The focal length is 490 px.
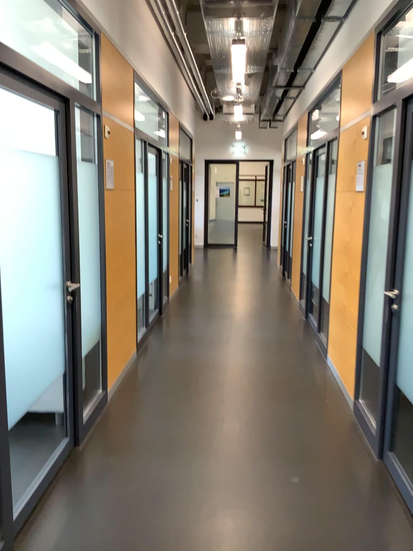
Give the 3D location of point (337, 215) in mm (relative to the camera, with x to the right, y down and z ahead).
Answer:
(1065, -483, 3990)

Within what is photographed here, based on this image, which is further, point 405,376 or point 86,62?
point 86,62

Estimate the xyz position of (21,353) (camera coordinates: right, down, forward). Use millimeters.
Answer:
(-1224, 513, 3294)

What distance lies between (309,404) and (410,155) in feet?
6.47

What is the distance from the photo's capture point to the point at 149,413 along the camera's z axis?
355 cm

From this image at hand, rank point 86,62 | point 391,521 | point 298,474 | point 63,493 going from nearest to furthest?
1. point 391,521
2. point 63,493
3. point 298,474
4. point 86,62

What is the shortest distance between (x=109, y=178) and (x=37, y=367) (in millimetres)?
1432

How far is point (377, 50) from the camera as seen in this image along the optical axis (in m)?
3.08

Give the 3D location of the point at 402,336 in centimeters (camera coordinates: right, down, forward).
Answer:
(111, 35, 279)

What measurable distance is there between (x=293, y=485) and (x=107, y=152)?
2.51m

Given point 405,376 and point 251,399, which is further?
point 251,399

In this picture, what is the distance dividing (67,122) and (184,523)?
213 cm

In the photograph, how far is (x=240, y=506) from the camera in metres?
2.51

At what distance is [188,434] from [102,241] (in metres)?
1.50

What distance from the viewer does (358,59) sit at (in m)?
3.55

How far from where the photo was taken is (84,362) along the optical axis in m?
3.24

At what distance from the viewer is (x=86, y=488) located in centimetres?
265

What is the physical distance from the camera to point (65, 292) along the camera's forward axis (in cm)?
286

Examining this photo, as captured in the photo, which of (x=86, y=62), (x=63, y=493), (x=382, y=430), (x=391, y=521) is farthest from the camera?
(x=86, y=62)

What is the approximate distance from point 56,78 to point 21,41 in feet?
4.45

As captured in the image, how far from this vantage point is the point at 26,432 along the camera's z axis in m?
3.23

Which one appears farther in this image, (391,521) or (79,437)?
(79,437)

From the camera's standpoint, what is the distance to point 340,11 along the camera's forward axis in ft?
12.5
